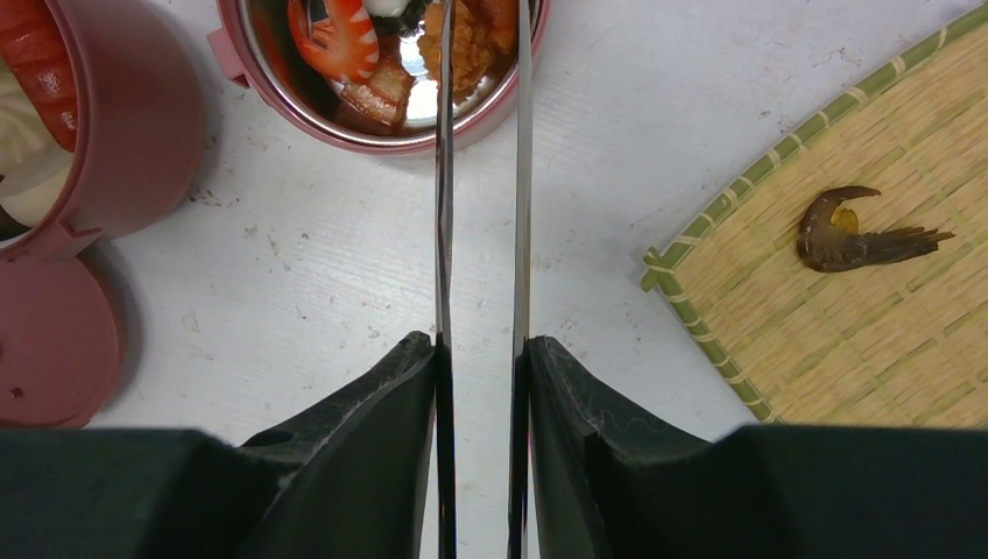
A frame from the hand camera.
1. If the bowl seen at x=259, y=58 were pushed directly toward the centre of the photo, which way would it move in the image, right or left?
right
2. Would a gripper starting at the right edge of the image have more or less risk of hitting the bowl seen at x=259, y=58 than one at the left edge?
less
